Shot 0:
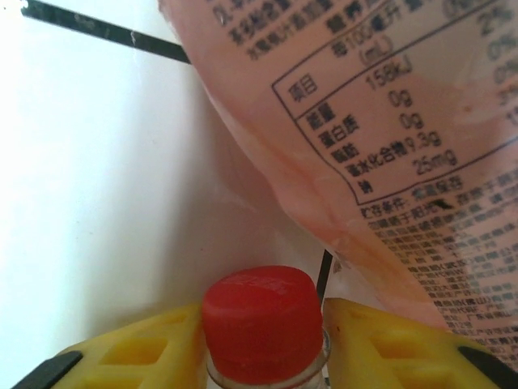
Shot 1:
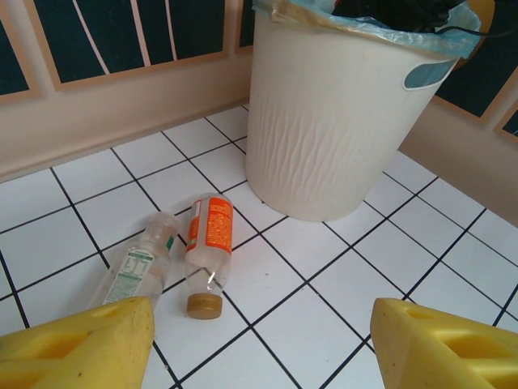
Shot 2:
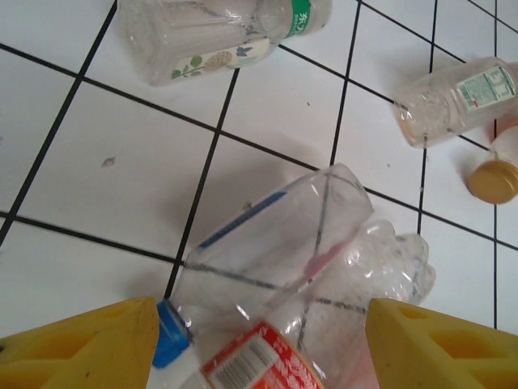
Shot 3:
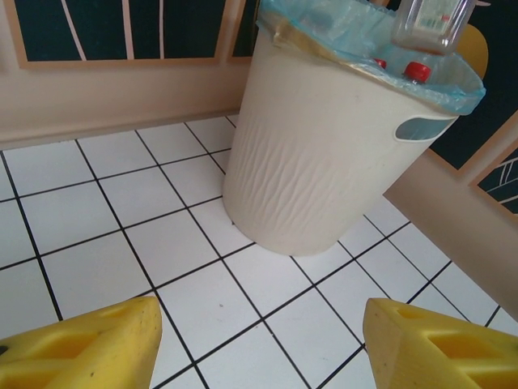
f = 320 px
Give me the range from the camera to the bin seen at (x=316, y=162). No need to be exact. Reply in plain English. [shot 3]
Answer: The camera's distance to the bin seen at (x=316, y=162) comes out to 355 mm.
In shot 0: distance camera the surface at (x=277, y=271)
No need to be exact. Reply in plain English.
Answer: The image puts the surface at (x=277, y=271) at a depth of 85 mm.
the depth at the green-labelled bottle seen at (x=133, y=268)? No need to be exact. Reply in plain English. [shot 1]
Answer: The depth of the green-labelled bottle seen at (x=133, y=268) is 354 mm.
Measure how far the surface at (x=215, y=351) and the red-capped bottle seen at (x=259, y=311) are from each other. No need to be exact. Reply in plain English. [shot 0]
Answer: The surface at (x=215, y=351) and the red-capped bottle seen at (x=259, y=311) are 15 mm apart.
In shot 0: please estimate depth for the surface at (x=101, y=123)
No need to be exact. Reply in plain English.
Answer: Seen from the camera, the surface at (x=101, y=123) lies at a depth of 77 mm.
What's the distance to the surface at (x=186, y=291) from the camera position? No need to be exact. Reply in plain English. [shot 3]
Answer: In camera coordinates, the surface at (x=186, y=291) has a depth of 403 mm.
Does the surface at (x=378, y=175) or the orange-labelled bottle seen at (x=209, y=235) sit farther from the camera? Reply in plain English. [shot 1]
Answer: Looking at the surface at (x=378, y=175) and the orange-labelled bottle seen at (x=209, y=235), the one further back is the surface at (x=378, y=175).
